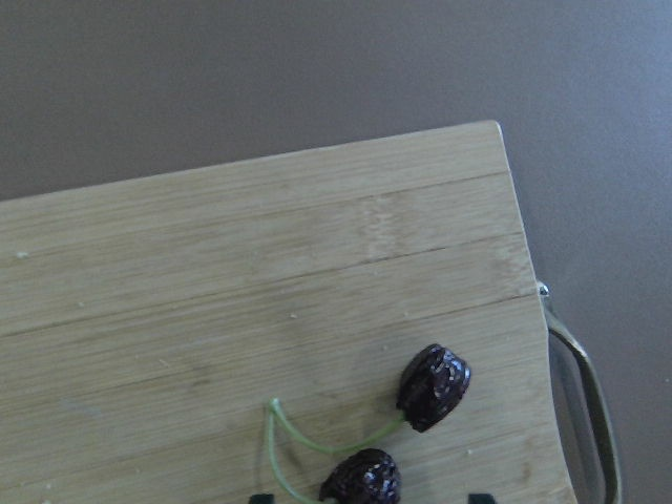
### Along the viewing direction, how far away is pixel column 297, row 282? A rough figure will do.
16 centimetres

### Along the viewing direction, how far away is pixel column 201, row 150? A rough figure will do.
18 centimetres

### Along the viewing direction, how far away is pixel column 635, row 237? A rough figure will do.
20 centimetres

### Along the viewing direction, how far away is pixel column 89, row 125? A rough figure will do.
17 centimetres

### Along the viewing direction, how far away is pixel column 379, row 216? A rough figure will do.
17 centimetres

### Along the viewing direction, how far away is pixel column 639, row 163? A rough figure will do.
20 centimetres

### Tell me the distance from the camera to pixel column 666, row 91. A rough figure will do.
21 centimetres

### I'd like to know the distance between pixel column 297, row 282 and pixel column 379, row 216. A rough figure will do.
4 centimetres

